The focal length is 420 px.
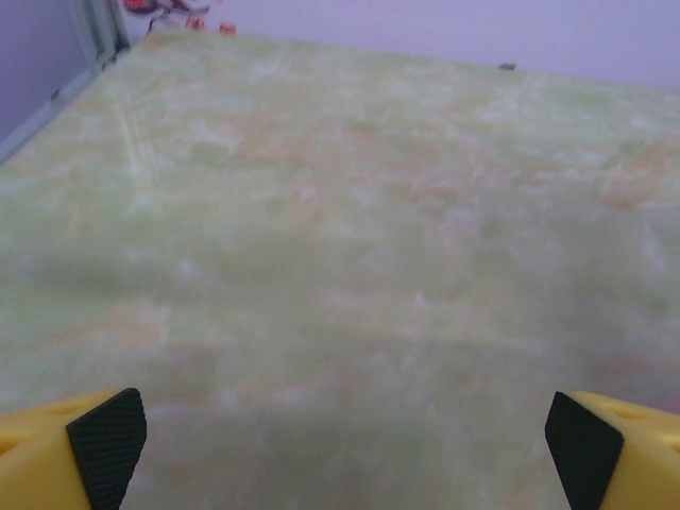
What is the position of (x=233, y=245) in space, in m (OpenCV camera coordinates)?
(-0.056, -0.005, 0.220)

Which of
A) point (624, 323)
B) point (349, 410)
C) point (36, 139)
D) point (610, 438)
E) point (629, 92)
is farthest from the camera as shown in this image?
point (629, 92)

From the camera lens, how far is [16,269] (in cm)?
19.7

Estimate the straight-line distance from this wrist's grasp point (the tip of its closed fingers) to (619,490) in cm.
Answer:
5.4

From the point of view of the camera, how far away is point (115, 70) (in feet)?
1.120

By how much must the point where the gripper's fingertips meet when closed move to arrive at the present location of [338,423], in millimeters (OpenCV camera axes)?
(-2, 36, 66)

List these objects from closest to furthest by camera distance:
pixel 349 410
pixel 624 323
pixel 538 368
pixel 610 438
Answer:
pixel 610 438
pixel 349 410
pixel 538 368
pixel 624 323

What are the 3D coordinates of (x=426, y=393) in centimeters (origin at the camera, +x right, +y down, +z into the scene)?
(3.6, 5.8, 17.3)

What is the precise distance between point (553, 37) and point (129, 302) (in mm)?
434

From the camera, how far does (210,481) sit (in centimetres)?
14.3

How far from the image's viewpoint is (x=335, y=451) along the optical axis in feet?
0.506

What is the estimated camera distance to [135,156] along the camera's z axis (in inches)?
10.42

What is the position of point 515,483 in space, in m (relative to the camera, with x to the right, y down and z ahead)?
(0.065, 0.084, 0.152)

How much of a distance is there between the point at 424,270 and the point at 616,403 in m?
0.140

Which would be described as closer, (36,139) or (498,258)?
(498,258)

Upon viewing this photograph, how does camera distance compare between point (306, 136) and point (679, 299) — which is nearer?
point (679, 299)

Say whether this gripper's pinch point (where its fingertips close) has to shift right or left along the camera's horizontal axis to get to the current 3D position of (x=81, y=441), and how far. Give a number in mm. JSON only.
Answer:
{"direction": "left", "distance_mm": 47}

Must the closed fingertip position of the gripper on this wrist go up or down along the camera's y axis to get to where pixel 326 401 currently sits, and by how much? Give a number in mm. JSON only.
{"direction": "down", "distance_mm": 29}

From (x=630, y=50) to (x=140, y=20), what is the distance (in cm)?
48.5

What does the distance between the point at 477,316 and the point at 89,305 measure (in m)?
0.181

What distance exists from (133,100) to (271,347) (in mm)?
239

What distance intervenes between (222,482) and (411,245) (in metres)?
0.146

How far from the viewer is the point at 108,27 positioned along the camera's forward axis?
40.4 centimetres

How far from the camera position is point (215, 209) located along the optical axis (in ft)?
0.779

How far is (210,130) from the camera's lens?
293mm

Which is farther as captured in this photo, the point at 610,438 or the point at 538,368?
the point at 538,368

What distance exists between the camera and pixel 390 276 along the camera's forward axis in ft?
0.705
